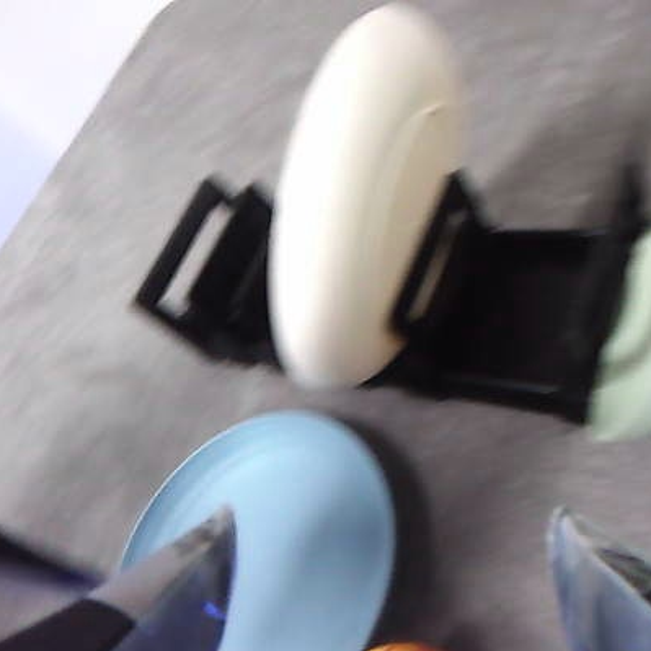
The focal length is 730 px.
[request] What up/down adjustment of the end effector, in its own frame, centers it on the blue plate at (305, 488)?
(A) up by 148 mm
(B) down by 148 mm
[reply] B
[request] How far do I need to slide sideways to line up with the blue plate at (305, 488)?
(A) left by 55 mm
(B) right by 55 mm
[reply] A
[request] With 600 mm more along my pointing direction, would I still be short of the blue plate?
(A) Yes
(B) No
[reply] B
